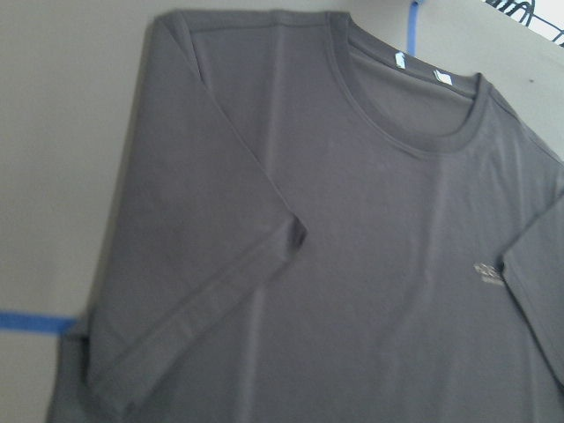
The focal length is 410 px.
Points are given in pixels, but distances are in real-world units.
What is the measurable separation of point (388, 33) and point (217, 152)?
0.223 meters

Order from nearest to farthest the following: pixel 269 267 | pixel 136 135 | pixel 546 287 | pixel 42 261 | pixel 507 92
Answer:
1. pixel 42 261
2. pixel 136 135
3. pixel 269 267
4. pixel 546 287
5. pixel 507 92

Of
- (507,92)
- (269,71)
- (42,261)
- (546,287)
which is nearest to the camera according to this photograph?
(42,261)

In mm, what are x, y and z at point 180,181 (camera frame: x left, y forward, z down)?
(68, 273, -22)

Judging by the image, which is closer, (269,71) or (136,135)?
(136,135)

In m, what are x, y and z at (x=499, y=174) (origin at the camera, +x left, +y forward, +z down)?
(-0.223, 0.421, -0.040)

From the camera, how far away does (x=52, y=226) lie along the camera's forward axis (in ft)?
0.774

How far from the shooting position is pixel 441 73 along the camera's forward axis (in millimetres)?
411

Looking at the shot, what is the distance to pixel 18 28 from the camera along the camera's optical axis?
0.250 m

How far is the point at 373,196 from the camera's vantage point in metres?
0.343

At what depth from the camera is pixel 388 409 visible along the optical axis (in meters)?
0.305

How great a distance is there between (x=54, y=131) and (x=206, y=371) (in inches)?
6.83

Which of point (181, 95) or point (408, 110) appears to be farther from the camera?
point (408, 110)

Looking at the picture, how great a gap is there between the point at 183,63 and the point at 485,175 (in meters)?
0.306

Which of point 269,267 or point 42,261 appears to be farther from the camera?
point 269,267

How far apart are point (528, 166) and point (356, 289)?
0.271 m

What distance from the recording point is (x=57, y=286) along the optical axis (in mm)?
231

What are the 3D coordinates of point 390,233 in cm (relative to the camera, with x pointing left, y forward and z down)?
(-9.1, 34.3, 1.7)

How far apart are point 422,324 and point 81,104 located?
0.299 meters

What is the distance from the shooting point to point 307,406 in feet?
0.916

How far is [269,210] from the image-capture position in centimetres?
29.8

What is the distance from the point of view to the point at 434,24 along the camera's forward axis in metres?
0.427

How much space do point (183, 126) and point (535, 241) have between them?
0.368 meters
